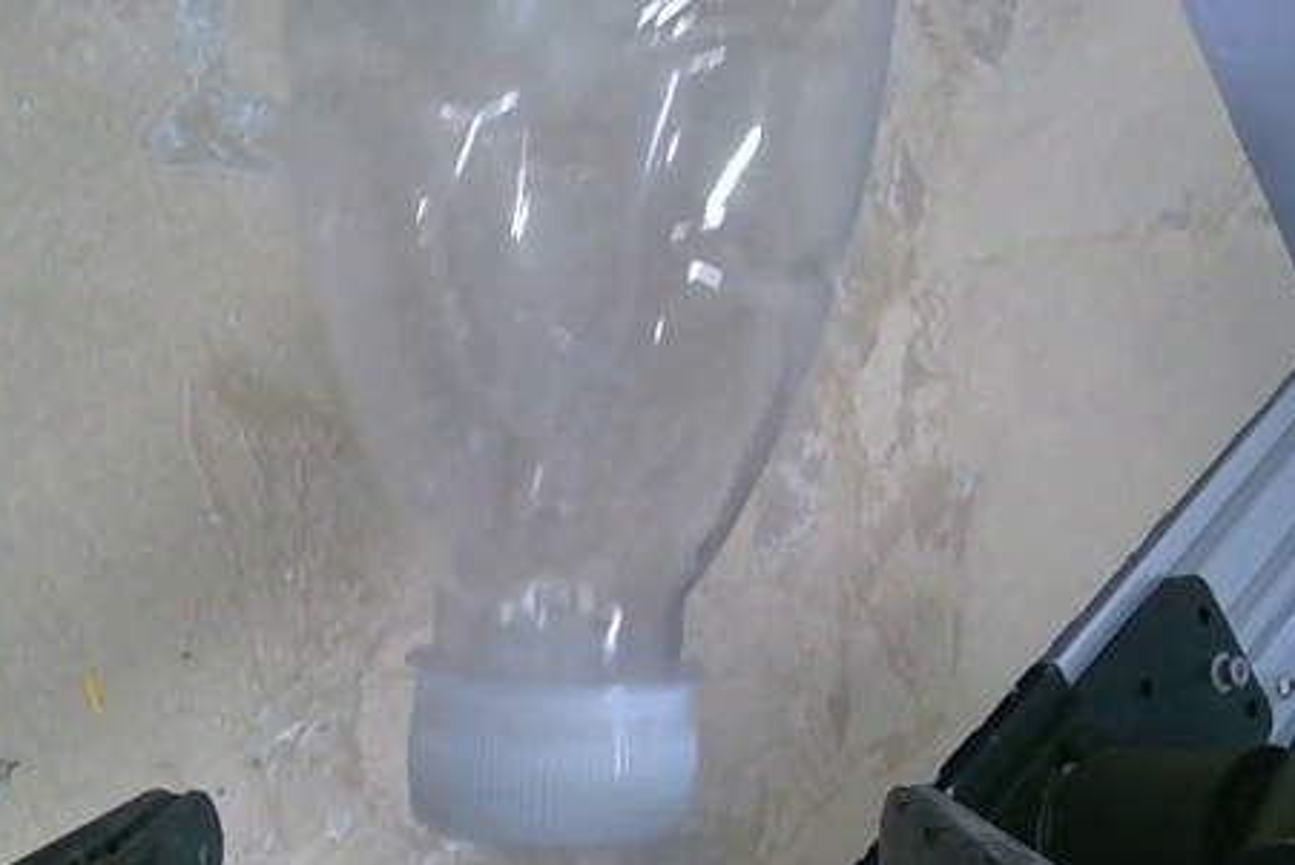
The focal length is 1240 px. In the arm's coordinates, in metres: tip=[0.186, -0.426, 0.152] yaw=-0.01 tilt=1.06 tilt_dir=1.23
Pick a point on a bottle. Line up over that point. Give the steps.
Bottle: pixel (584, 73)
Spot straight below the gripper: (248, 791)
Gap right in the image ~ 0.076 m
Gap up in the image ~ 0.184 m
Image right, in the arm's axes = (cos(yaw), sin(yaw)) = (cos(-0.01), sin(-0.01)) = (1.000, -0.010)
Image up, in the arm's axes = (-sin(yaw), cos(yaw)) = (0.010, 1.000)
Move = gap right * image right + gap up * image up = 0.076 * (1.000, -0.010) + 0.184 * (0.010, 1.000) = (0.078, 0.183) m
Goal = tip + move = (0.186, -0.426) + (0.078, 0.183) = (0.264, -0.243) m
Length of the move = sqrt(0.078**2 + 0.183**2) = 0.199 m
Lined up before the move (within 0.02 m)? 0.199 >= 0.02, so no
